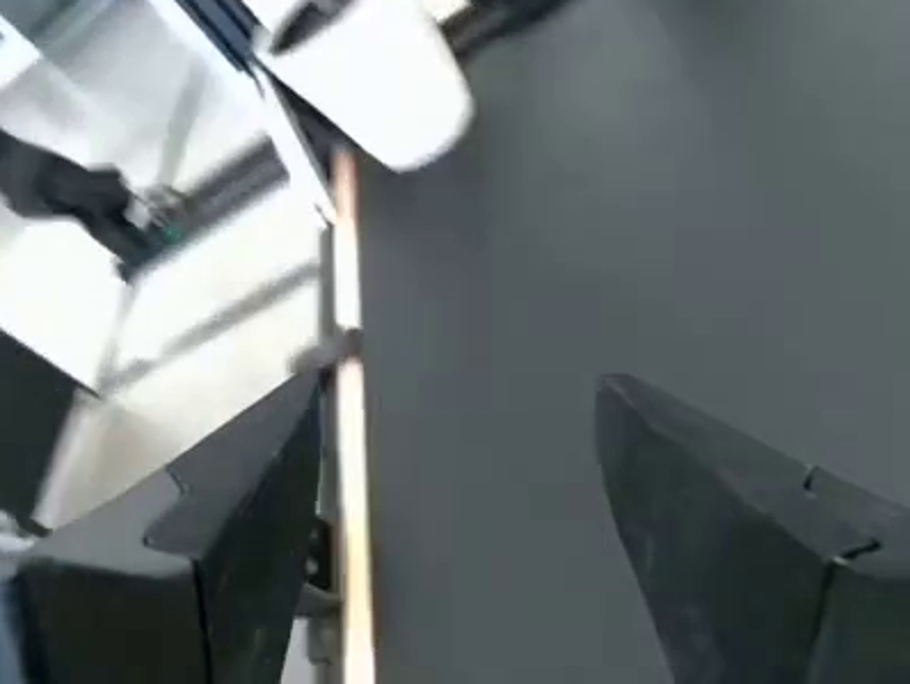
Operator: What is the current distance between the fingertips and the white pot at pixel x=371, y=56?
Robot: 43.9 cm
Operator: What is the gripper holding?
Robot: Nothing; its fingers are open
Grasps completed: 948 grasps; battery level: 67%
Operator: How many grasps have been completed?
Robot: 948 grasps
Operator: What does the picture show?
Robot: A blurry, tilted view past two dark gripper fingers of a dark grey surface with a light-coloured edge, a white rounded object near the top and a bright floor to the left.
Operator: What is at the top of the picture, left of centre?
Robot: A white, rounded cup- or pot-like object
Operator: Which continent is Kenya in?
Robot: Africa
